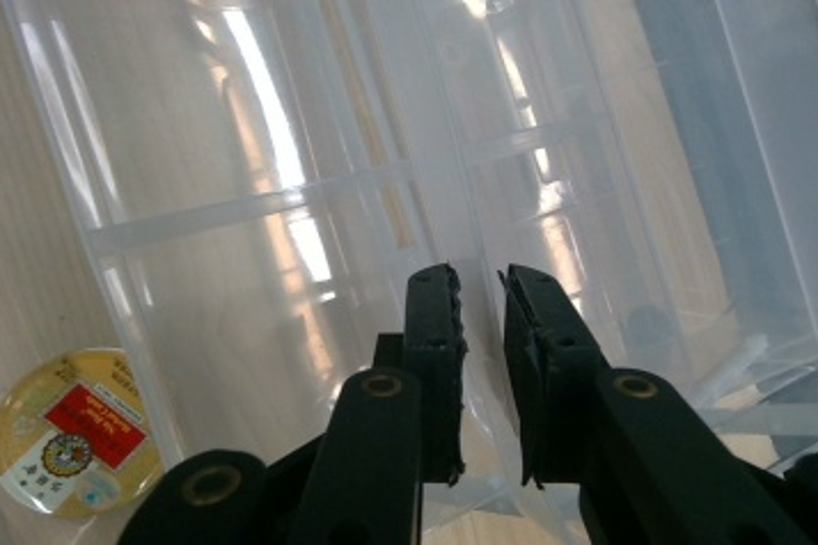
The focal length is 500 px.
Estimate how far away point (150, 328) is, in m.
0.243
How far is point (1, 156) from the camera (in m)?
0.227
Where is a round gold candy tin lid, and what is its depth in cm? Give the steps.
Pixel: (72, 445)
Opposite edges: (44, 364), (93, 512)
Size in pixels = sqrt((93 - 44)**2 + (512 - 364)**2) = 156 px
True size ~ 6.6 cm
Depth = focal length * true size / size in pixels = 500 * 6.6 / 156 = 21.2 cm
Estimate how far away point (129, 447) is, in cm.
21.3
